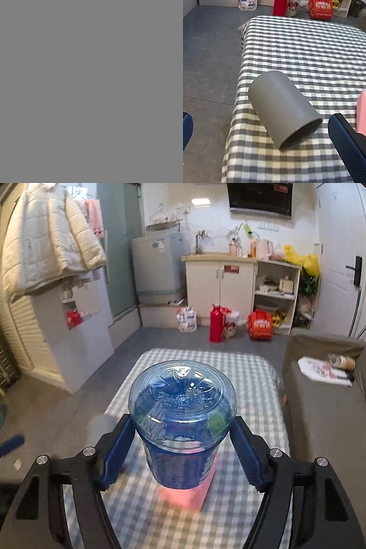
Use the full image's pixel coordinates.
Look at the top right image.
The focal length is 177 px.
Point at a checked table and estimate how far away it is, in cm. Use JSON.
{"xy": [309, 53], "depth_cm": 41.3}
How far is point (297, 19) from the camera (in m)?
0.533
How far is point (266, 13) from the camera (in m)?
1.780
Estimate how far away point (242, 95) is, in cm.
30.3
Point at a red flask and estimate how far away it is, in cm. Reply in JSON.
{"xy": [281, 0], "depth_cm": 151.1}
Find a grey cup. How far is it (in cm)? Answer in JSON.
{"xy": [284, 109], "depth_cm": 21.1}
